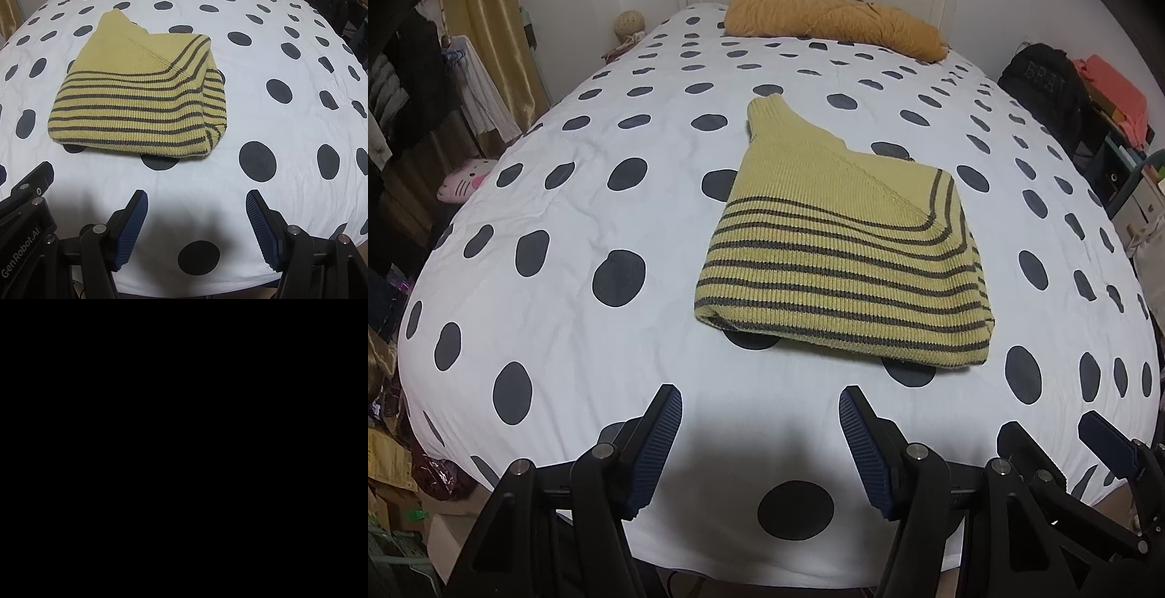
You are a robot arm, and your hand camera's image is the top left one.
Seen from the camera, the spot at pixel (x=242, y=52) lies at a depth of 0.361 m.
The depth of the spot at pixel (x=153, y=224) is 0.228 m.
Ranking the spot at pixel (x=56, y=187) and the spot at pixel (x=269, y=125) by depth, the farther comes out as the spot at pixel (x=269, y=125).
